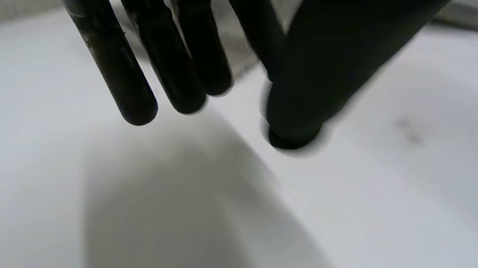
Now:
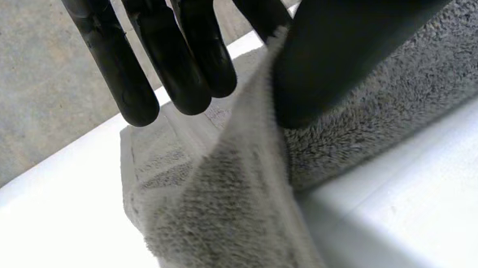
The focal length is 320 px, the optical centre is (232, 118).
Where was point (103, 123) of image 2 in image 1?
[19, 21]
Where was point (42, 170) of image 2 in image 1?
out of view
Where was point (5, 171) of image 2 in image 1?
out of view
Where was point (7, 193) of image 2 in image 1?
out of view
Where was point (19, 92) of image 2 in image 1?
out of view
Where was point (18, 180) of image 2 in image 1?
out of view
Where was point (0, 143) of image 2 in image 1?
out of view
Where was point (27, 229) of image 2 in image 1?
out of view
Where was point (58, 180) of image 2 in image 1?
out of view
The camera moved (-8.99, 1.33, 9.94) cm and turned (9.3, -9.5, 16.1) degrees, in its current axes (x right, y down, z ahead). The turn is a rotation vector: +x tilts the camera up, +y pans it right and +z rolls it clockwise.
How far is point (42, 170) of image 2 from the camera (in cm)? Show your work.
In image 1: out of view, so can't triangulate
Estimated depth ≈ 54.8 cm
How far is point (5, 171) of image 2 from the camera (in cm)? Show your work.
In image 1: out of view, so can't triangulate
Estimated depth ≈ 57.4 cm
